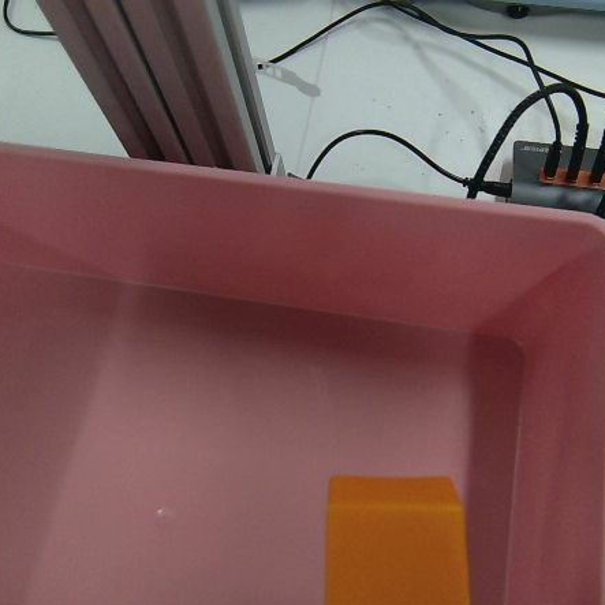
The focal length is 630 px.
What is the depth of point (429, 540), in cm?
14.3
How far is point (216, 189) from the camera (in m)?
0.23
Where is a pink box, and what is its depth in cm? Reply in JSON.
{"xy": [153, 348], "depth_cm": 31.2}
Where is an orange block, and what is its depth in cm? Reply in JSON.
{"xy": [396, 559], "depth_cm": 14.3}
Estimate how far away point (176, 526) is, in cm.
28.0
